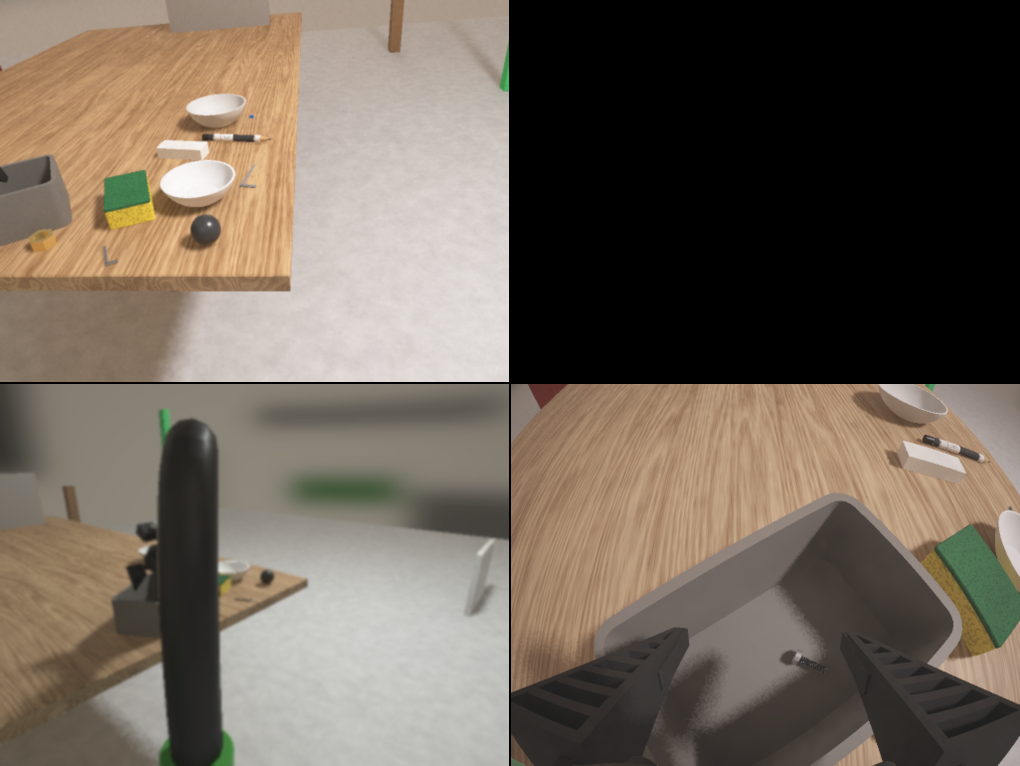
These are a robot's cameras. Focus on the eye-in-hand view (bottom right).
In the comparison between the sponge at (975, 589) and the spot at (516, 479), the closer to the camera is the sponge at (975, 589).
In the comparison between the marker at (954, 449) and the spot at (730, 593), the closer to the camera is the spot at (730, 593).
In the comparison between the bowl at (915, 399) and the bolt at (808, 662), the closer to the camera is the bolt.
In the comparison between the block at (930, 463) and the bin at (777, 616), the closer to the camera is the bin.
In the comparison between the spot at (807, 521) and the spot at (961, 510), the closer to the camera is the spot at (807, 521).
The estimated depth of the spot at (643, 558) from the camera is 9.0 inches.
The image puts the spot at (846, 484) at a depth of 10.6 inches.
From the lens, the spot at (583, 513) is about 10.3 inches away.
